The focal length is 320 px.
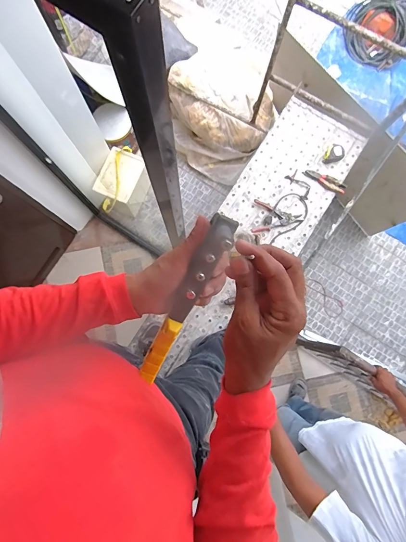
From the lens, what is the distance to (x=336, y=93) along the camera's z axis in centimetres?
181.1

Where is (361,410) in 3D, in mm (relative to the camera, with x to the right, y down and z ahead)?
(1092, 963, 2189)

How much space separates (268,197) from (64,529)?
1427 mm

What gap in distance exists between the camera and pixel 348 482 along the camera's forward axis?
1012 mm

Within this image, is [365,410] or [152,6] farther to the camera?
[365,410]

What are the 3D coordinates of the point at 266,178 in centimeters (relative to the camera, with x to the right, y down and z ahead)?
(30.1, -43.5, 150.1)

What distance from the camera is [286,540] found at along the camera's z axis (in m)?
1.57

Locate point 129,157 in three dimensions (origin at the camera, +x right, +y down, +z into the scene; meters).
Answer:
(-0.481, -0.743, 2.085)

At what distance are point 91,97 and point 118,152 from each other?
1.829ft

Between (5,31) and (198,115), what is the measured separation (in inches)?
49.85

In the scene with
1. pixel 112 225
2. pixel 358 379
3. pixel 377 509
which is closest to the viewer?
pixel 377 509

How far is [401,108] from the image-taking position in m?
1.29

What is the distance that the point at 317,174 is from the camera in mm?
1493

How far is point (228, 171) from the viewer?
2.40 m

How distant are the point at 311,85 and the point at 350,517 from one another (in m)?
1.99

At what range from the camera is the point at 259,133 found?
85.29 inches

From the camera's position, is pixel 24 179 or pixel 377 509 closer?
pixel 377 509

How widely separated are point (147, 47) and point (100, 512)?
444 mm

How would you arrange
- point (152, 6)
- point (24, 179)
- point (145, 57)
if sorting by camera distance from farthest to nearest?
1. point (24, 179)
2. point (145, 57)
3. point (152, 6)

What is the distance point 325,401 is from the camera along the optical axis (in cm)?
222.4

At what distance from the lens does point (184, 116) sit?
219.8 centimetres

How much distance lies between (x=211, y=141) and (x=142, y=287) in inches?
82.34

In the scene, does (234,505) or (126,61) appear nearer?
(234,505)
